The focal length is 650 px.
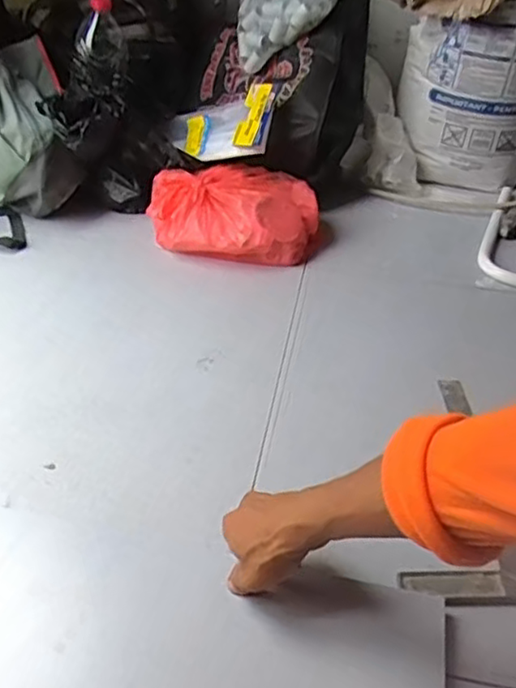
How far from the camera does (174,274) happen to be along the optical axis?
102.4 cm

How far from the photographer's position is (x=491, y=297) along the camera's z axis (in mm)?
1025

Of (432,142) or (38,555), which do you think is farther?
(432,142)

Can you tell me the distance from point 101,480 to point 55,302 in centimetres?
34.9

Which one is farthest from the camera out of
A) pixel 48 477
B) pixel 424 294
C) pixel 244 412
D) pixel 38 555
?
pixel 424 294

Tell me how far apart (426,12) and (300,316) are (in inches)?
22.65

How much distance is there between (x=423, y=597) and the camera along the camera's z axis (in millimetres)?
612

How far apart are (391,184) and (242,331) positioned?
486 mm

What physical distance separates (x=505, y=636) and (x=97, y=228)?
86.7 centimetres

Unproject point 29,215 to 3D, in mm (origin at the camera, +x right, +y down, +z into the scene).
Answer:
(-403, -228, 1145)

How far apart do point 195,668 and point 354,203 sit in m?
0.871

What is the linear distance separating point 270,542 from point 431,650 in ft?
0.637

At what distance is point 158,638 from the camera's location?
0.582m

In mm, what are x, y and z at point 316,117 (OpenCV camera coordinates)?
(98, -383, 1095)

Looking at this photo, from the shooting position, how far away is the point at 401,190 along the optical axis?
1.219 meters

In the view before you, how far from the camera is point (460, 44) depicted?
3.565 feet

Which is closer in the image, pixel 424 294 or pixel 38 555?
pixel 38 555

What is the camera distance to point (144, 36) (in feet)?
3.904

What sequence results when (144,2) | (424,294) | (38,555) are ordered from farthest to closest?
(144,2)
(424,294)
(38,555)

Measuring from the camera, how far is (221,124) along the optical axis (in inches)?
43.34

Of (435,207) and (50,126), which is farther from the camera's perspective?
(435,207)

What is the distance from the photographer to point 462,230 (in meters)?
1.161

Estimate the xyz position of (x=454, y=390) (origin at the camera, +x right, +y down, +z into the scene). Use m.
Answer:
(0.256, 0.060, 0.848)
